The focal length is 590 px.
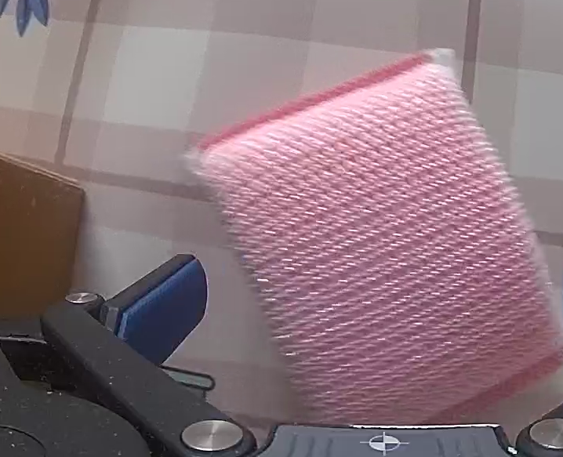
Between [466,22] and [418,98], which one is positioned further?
[466,22]

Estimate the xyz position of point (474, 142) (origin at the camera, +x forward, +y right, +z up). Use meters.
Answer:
(0.155, 0.053, 0.023)

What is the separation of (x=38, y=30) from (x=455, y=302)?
0.583ft

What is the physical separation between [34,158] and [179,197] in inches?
2.38

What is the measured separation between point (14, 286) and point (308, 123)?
9.9cm

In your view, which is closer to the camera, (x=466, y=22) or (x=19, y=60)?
(x=466, y=22)

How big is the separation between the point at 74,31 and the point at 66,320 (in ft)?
0.474

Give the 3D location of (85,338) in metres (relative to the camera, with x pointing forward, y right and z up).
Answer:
(0.089, -0.031, -0.018)

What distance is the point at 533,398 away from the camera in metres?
0.176

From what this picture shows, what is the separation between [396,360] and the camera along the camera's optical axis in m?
0.155

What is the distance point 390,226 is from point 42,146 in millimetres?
129

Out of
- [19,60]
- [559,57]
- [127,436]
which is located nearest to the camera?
[127,436]

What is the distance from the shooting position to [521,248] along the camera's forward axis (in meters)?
0.153

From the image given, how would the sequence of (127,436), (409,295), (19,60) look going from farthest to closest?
(19,60), (409,295), (127,436)

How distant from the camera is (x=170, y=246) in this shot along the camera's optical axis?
191 mm

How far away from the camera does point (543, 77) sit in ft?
0.578

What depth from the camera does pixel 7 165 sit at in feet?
0.493

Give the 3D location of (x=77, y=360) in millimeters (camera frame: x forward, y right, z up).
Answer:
(83, -31, -20)

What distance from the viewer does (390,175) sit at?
155 millimetres

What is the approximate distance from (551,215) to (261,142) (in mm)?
95

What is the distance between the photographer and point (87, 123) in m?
0.199

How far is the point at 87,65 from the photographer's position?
20.1cm

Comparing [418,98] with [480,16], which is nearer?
[418,98]
